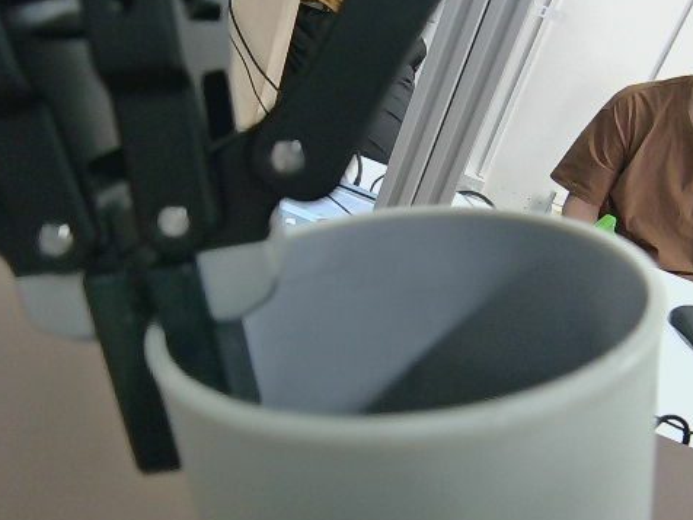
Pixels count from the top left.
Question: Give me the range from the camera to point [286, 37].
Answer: approx. 124.5cm

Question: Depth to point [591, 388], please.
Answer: approx. 8.9cm

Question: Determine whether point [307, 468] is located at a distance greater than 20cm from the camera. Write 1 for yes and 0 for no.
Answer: 0

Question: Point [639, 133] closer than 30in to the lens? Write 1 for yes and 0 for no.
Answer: 0

